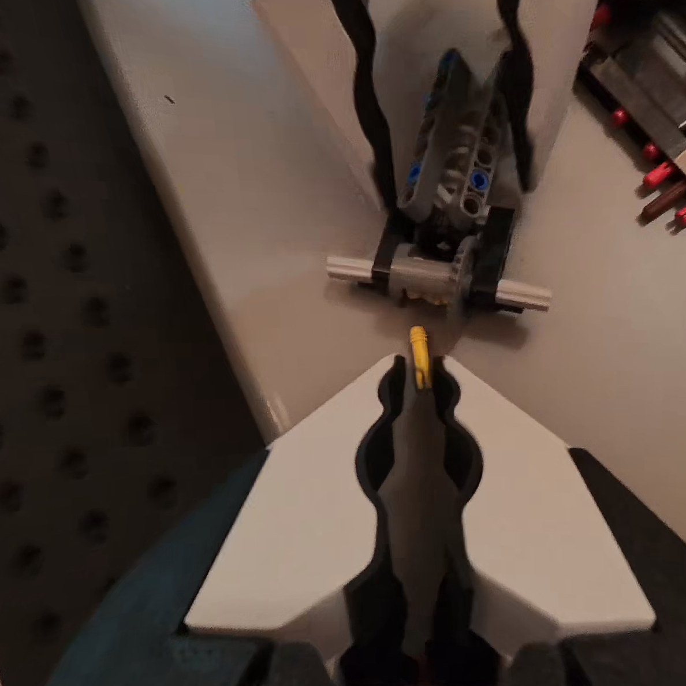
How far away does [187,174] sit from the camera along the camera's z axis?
20.2 centimetres

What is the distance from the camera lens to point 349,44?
126 mm

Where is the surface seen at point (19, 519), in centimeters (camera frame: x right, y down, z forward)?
(-9.7, 5.7, 15.8)

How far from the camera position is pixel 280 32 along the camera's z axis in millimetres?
129

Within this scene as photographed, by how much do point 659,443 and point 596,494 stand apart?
0.238 feet

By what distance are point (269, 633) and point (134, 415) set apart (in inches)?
4.34

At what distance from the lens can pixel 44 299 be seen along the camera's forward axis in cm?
17.8

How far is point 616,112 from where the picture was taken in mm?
152

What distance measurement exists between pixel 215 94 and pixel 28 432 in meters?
0.14

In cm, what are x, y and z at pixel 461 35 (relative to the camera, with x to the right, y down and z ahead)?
(4.7, -11.0, 18.3)

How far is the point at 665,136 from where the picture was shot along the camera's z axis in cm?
14.3

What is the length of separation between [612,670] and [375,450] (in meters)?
0.06

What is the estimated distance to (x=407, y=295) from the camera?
0.497ft

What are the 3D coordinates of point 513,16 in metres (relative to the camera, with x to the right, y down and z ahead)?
(0.042, -0.075, 0.116)

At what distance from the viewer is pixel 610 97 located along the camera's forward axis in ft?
0.50

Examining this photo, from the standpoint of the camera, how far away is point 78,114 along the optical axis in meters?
0.20

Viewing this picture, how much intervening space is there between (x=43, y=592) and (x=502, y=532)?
0.15 meters
